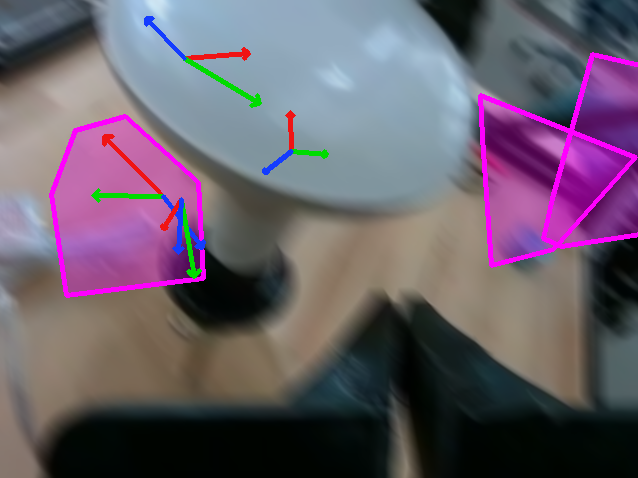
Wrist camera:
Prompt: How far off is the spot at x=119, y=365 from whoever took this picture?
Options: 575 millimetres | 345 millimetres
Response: 345 millimetres

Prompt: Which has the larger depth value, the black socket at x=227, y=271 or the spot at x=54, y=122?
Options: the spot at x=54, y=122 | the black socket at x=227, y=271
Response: the spot at x=54, y=122

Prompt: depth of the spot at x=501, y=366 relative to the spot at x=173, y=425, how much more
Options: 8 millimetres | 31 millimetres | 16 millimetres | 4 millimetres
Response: 31 millimetres

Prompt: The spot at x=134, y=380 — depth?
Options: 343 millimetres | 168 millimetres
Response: 343 millimetres

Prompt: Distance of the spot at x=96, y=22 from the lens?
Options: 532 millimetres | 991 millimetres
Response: 532 millimetres

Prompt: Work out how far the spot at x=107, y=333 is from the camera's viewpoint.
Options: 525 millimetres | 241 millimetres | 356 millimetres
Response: 356 millimetres

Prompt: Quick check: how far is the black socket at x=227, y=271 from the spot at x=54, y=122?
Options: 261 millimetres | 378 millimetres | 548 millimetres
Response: 378 millimetres

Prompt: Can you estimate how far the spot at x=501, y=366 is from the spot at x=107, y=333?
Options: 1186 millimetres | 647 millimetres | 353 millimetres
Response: 353 millimetres

